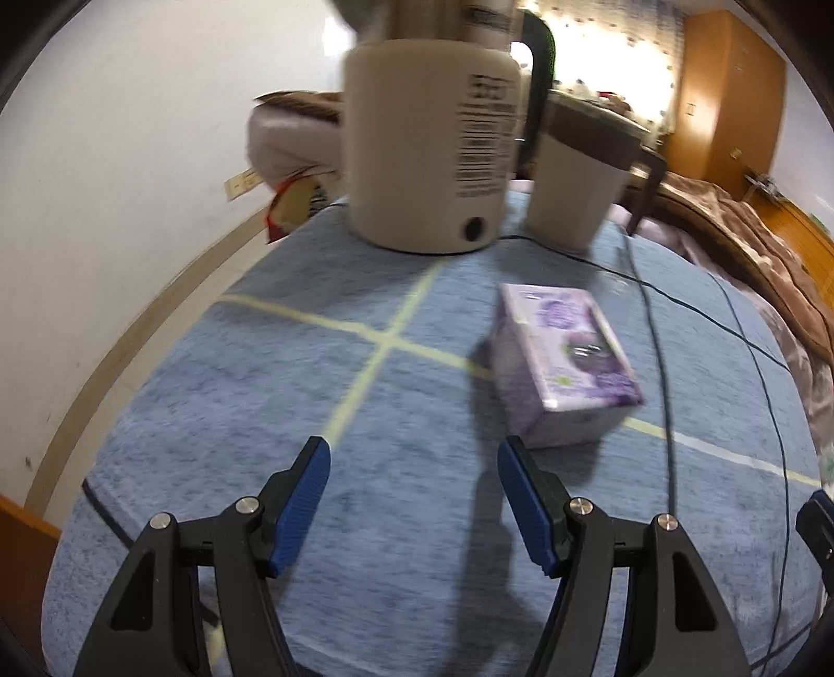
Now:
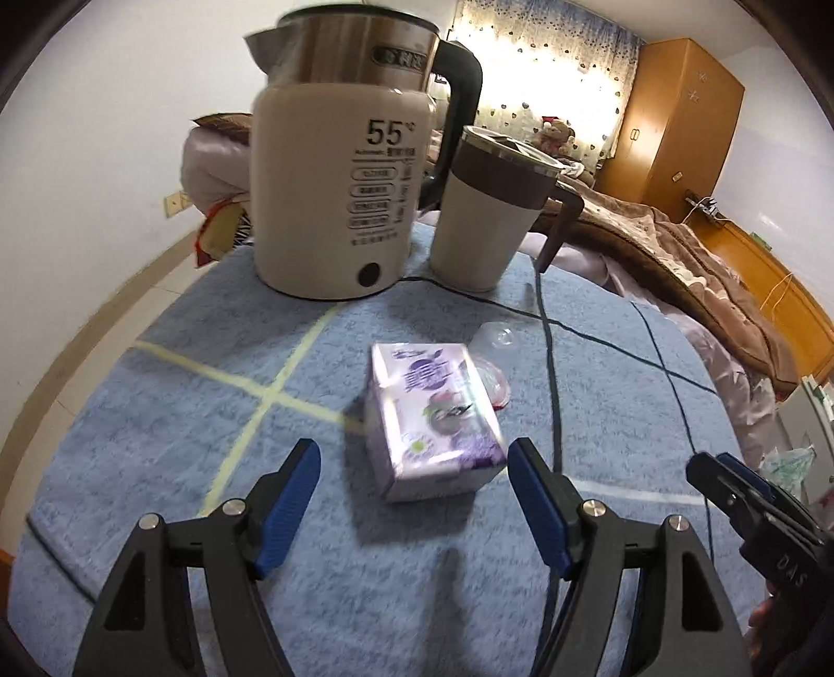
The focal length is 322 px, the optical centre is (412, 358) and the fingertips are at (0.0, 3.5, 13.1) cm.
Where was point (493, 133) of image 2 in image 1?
[575, 97]
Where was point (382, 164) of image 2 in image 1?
[486, 118]
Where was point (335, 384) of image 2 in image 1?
[455, 330]
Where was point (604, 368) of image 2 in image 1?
[695, 331]
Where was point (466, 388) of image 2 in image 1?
[599, 329]
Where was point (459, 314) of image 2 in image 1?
[563, 271]
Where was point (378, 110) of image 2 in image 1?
[478, 66]
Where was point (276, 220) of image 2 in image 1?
[374, 175]
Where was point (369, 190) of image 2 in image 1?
[474, 143]
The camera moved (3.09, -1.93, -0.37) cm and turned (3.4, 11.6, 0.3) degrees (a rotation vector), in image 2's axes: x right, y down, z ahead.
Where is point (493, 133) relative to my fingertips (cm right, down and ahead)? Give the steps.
In image 1: (575, 97)
Lens distortion: too large to triangulate
Depth: about 22.4 cm
Right of the camera: about 7.1 cm
Down from the camera: about -19.8 cm
From the fingertips = (right, down, depth) - fingertips = (7.1, -19.8, 22.4) - (0.0, 3.5, 13.1) = (7.1, -23.3, 9.3) cm
If I closed now, would that point be between the fingertips? no
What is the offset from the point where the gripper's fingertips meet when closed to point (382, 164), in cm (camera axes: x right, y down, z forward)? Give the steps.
In image 1: (486, 118)
Lens distortion: too large to triangulate
Depth: about 17.4 cm
Right of the camera: about -1.8 cm
Down from the camera: about -12.2 cm
From the fingertips = (right, down, depth) - fingertips = (-1.8, -12.2, 17.4) - (0.0, 3.5, 13.1) = (-1.8, -15.7, 4.3) cm
If I closed now, would that point be between the fingertips? no
